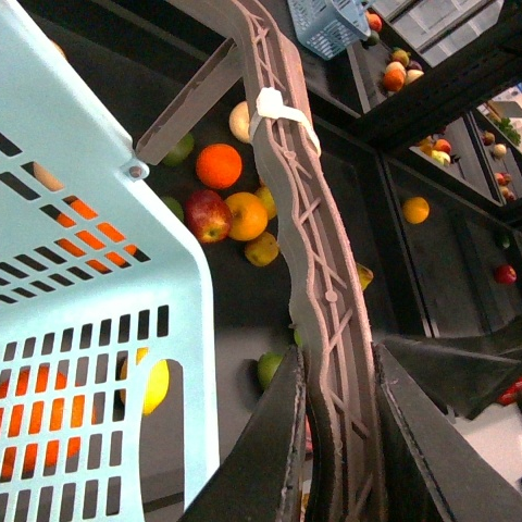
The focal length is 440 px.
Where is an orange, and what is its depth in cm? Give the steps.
Pixel: (219, 162)
Edge pixels: (196, 166), (241, 166)
Apparent size = 241 − 196 = 45 px
True size ≈ 7.7 cm
Depth = focal length × true size ÷ apparent size = 440 × 7.7 ÷ 45 = 75.3 cm
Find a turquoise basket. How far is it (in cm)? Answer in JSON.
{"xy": [60, 198], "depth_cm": 24.0}
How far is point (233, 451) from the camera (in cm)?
6.7
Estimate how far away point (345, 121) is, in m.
1.108
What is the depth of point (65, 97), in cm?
19.8
